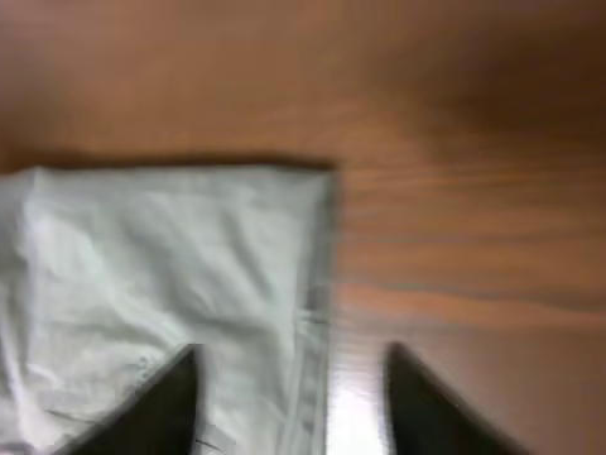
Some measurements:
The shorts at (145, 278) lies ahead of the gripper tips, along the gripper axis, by 6in.
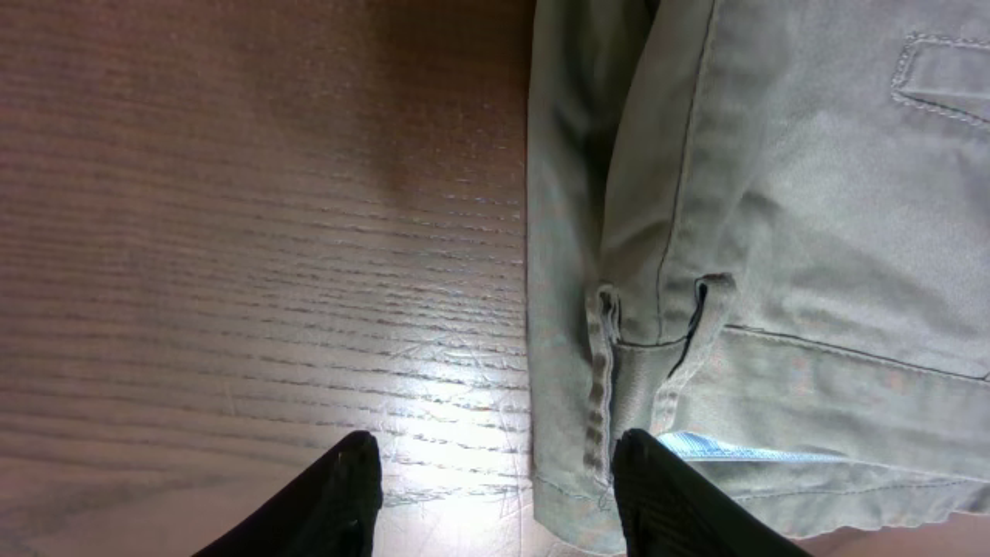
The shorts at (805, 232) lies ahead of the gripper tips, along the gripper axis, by 3in.
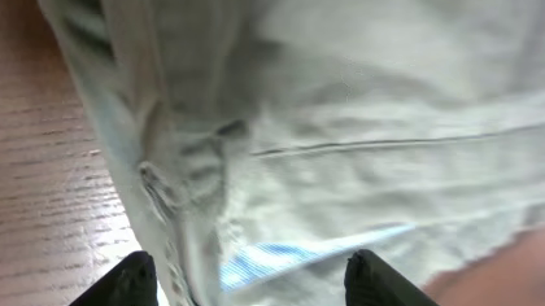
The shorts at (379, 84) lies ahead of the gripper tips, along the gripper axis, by 3in.
